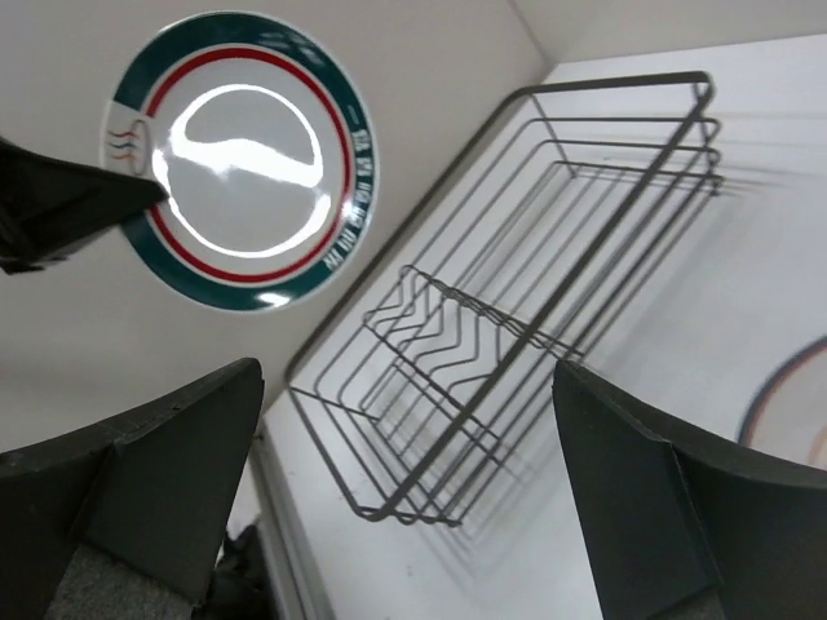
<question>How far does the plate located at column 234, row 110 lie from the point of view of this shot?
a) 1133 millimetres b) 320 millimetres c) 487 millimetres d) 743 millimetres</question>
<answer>b)</answer>
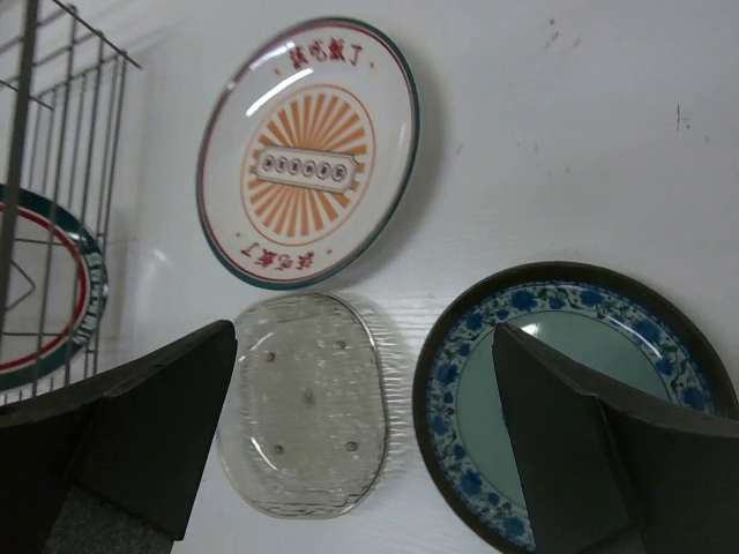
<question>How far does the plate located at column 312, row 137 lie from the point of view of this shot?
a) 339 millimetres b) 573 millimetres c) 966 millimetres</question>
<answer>a)</answer>
